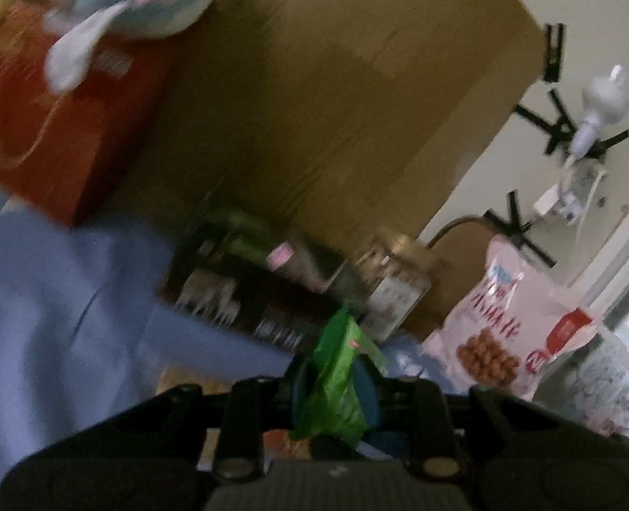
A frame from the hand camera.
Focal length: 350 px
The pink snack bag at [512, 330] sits 0.45 m from the camera.
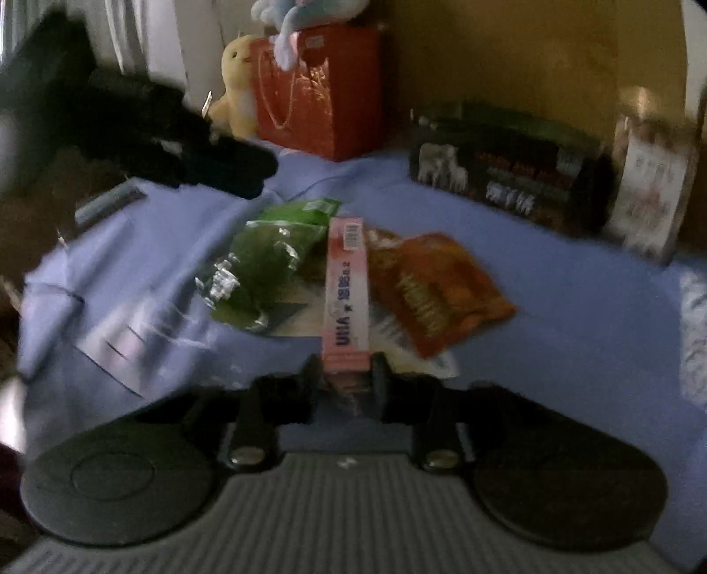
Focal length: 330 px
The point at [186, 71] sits 0.54 m from the camera.
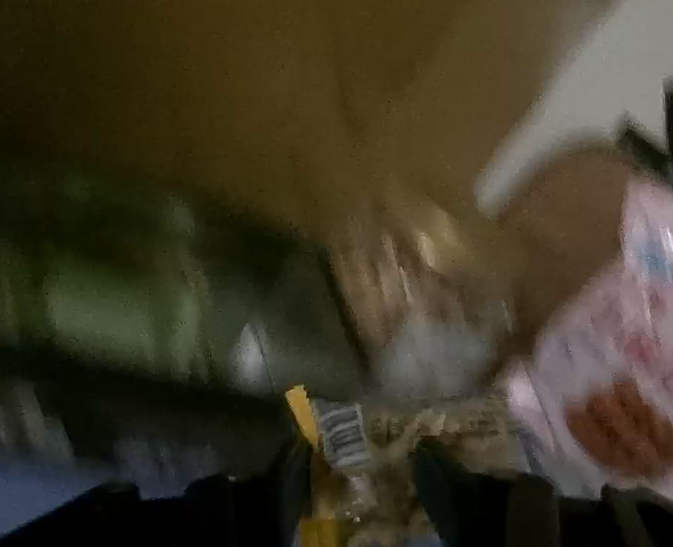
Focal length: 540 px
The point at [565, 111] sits 0.32 m from the camera.
